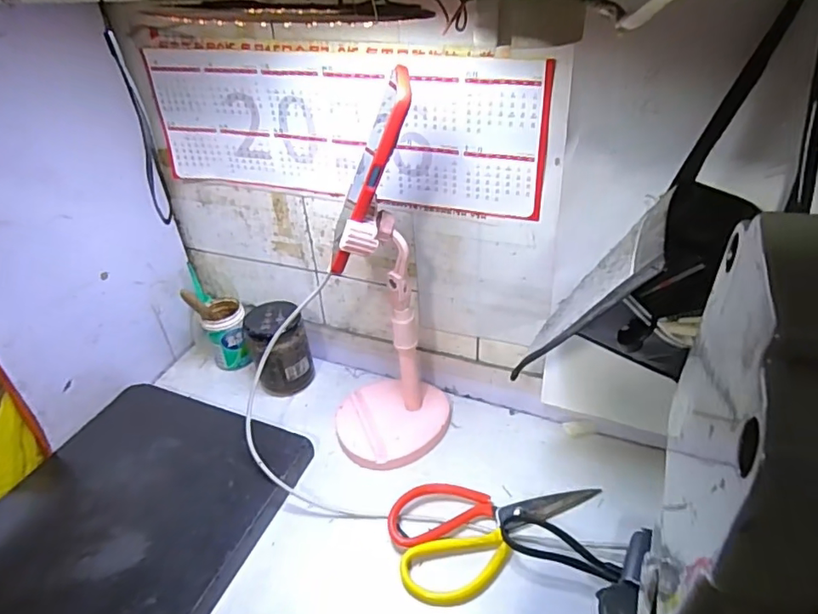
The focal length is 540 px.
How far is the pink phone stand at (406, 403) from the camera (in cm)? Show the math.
Endpoints: (394, 218), (346, 454)
True size ≈ 23.9 cm
Apparent size = √((394 - 346)² + (454 - 218)²) = 241 px
Depth = focal length × true size / apparent size = 540 × 23.9 / 241 = 53.6 cm
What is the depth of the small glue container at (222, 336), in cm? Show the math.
Endpoints: (222, 318), (241, 368)
True size ≈ 6.9 cm
Apparent size = √((241 - 222)² + (368 - 318)²) = 53 px
Depth = focal length × true size / apparent size = 540 × 6.9 / 53 = 70.3 cm
